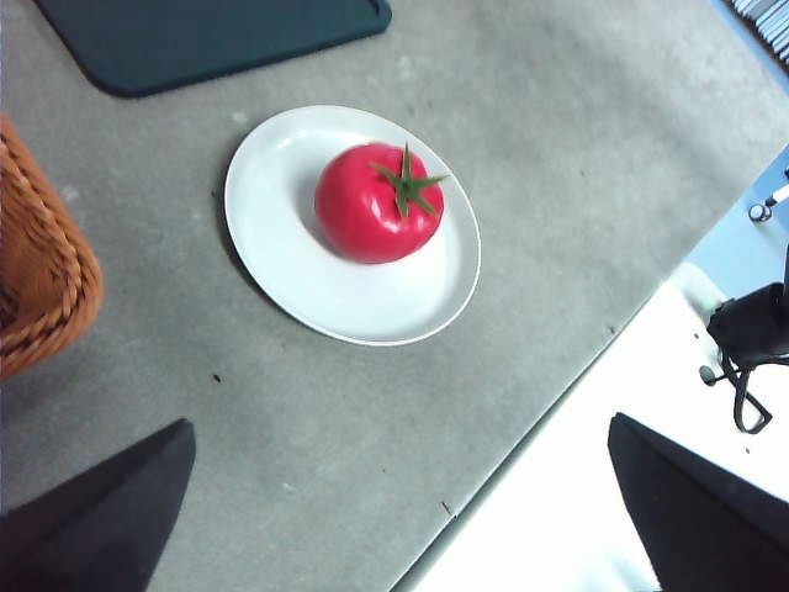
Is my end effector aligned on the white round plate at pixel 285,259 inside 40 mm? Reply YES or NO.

NO

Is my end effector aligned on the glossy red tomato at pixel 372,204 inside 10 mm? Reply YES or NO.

NO

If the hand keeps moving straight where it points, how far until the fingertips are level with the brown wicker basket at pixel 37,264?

approx. 14.3 cm

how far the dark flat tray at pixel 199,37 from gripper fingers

approx. 38.2 cm

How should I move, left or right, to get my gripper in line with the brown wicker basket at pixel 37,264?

left

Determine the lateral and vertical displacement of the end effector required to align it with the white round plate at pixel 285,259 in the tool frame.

left 7.9 cm / down 3.4 cm

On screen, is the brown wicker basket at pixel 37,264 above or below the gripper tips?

above

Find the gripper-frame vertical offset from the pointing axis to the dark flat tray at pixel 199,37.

up 10.4 cm

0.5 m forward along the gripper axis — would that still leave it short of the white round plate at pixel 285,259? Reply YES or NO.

NO

